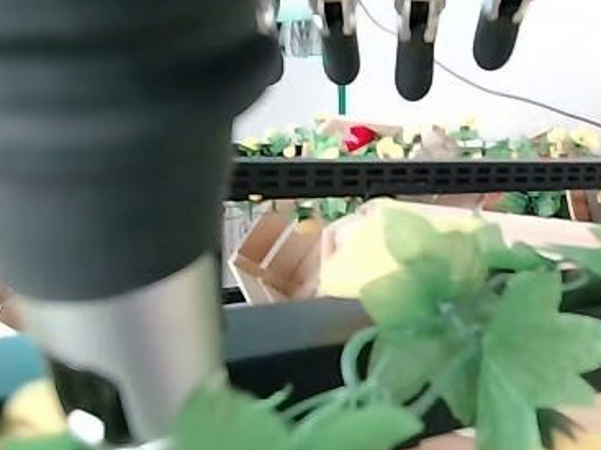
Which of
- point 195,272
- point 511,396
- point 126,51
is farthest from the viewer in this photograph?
point 511,396

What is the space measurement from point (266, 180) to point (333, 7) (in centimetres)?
44.9

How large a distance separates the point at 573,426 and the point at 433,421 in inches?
1.49

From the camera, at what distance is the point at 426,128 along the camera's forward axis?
784 millimetres

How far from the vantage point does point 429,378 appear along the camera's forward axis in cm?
12.7

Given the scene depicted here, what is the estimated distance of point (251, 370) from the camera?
0.122m

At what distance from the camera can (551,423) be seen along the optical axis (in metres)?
0.132

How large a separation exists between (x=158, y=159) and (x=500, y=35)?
0.138 m

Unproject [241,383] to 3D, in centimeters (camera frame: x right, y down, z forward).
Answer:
(-1.3, 3.6, 12.2)

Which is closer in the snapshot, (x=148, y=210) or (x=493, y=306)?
(x=148, y=210)

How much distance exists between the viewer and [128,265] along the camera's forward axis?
0.070 metres

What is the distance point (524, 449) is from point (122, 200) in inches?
4.14

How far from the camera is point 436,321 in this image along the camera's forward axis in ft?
0.432

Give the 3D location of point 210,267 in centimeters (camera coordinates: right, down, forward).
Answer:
(-1.3, 0.6, 7.7)

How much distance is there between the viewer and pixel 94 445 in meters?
0.085

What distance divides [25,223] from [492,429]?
110 millimetres

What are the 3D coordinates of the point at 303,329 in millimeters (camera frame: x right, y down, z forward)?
(1, 27, 134)

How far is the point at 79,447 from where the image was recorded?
0.292 feet

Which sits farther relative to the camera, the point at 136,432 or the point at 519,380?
the point at 519,380

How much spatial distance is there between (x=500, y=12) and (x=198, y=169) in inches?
5.00

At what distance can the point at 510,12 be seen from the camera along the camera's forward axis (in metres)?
0.150

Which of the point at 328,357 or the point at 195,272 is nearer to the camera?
the point at 195,272

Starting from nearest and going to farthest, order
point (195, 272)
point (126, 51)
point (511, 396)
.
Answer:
point (126, 51), point (195, 272), point (511, 396)
